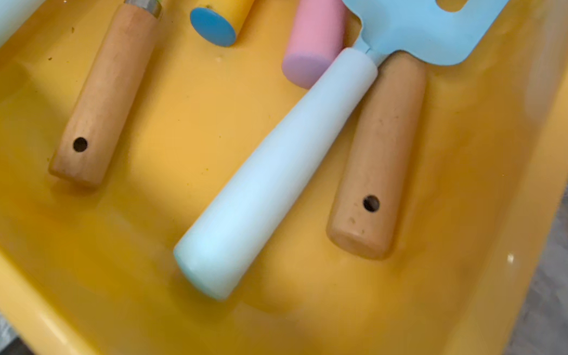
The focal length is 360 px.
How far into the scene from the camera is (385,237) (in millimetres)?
126

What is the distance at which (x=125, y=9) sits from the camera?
14.8 cm

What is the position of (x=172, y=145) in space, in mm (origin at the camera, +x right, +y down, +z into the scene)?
(-50, -14, 156)

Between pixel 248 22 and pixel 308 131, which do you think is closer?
pixel 308 131

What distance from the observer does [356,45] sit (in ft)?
0.485

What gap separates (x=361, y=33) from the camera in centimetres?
14.9

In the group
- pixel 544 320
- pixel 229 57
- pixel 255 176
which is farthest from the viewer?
pixel 229 57

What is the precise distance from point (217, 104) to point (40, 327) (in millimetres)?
112

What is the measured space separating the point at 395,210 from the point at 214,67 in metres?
0.099

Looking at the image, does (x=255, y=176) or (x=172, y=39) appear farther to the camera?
(x=172, y=39)

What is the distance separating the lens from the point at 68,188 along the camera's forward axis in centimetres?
14.1

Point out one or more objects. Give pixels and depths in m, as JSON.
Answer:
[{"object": "glossy pale blue rake", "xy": [408, 15], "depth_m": 0.140}, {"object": "wooden handles", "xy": [110, 93], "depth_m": 0.139}]

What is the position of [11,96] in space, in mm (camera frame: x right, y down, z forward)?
(-127, -35, 154)

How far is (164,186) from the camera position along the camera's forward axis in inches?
5.92

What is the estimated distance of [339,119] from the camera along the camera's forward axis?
0.137 m

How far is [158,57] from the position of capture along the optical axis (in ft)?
0.552

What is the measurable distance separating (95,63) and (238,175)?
0.258ft

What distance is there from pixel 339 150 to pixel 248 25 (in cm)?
7.6
